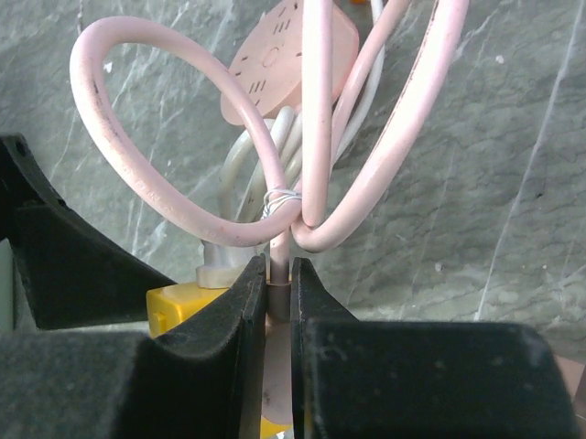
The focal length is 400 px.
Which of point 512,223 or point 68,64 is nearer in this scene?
point 512,223

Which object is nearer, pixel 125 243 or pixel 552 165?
pixel 552 165

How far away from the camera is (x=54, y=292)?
0.198 m

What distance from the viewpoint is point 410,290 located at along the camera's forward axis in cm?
24.8

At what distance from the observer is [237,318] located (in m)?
0.088

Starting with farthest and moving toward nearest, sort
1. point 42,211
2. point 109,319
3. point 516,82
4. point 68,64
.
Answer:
point 68,64 → point 516,82 → point 109,319 → point 42,211

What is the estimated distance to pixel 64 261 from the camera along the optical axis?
0.194 meters

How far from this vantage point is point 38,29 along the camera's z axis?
1.496 ft

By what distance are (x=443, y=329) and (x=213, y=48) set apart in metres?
0.349

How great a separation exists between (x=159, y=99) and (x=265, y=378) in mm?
299

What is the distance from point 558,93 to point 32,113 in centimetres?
50.2

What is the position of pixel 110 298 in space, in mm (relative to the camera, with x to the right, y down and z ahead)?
(-93, 40, 203)

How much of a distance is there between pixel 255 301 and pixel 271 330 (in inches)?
1.37

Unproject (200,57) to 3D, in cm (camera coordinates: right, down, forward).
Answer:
(-3.2, -5.6, 13.7)

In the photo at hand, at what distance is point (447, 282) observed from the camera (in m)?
0.239

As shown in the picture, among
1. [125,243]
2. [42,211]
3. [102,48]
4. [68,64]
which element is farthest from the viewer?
[68,64]

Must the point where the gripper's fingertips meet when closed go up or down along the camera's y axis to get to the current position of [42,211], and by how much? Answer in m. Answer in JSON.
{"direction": "up", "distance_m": 0.022}

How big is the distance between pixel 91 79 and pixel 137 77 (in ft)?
1.001

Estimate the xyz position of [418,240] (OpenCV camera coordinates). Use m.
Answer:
(0.079, 0.014, 0.249)

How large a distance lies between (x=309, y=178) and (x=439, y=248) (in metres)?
0.152

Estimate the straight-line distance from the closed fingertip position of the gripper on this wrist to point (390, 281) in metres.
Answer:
0.126

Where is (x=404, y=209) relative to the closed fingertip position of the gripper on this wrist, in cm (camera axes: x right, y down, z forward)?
(7.5, -2.4, 10.5)

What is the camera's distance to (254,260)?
0.144m

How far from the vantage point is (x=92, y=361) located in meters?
0.032

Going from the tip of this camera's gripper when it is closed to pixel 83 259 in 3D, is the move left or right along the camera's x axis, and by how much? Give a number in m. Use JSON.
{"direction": "left", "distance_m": 0.099}

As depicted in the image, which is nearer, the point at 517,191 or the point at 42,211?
the point at 42,211

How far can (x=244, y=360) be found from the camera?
8.3cm
